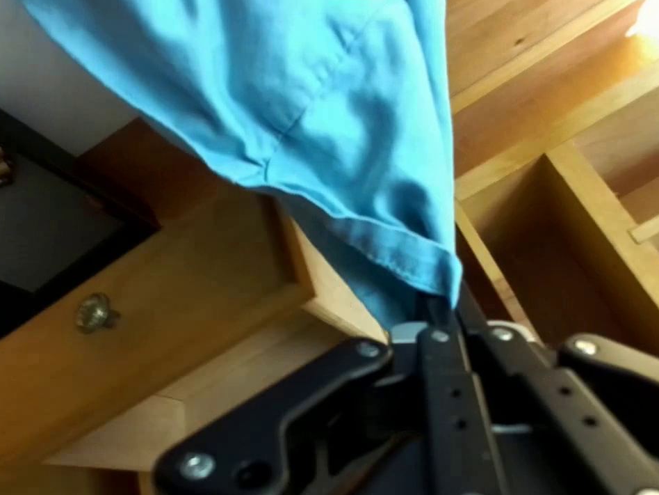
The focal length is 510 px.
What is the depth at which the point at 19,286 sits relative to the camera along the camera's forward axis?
1.520 feet

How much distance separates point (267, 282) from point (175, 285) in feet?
0.182

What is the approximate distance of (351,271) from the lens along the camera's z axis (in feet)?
0.511

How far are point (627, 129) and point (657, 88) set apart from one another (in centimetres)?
3.6

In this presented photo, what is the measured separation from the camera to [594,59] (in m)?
0.489

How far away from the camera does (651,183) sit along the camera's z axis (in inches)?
17.53

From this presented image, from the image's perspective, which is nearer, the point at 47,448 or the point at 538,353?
the point at 538,353

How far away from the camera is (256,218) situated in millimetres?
257

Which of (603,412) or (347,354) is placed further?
(347,354)

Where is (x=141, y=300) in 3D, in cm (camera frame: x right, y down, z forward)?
(-9.7, 2.7, 26.8)

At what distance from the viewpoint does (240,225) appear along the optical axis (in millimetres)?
260

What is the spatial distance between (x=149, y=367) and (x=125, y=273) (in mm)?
61

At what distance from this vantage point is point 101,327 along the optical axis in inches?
10.73

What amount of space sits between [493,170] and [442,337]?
260 mm

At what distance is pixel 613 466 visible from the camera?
0.074m

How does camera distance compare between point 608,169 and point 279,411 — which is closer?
point 279,411

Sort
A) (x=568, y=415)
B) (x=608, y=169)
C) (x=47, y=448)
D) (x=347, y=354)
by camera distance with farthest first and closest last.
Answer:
(x=608, y=169)
(x=47, y=448)
(x=347, y=354)
(x=568, y=415)

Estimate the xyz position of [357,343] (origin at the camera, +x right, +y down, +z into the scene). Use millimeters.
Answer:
(7, 23, 120)

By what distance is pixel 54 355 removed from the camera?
0.282 m

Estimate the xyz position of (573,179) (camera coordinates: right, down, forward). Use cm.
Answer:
(16.6, -4.6, 33.9)

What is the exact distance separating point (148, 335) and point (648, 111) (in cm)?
36.1

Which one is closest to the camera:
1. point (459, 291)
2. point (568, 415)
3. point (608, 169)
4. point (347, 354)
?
point (568, 415)

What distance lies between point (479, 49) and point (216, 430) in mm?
447
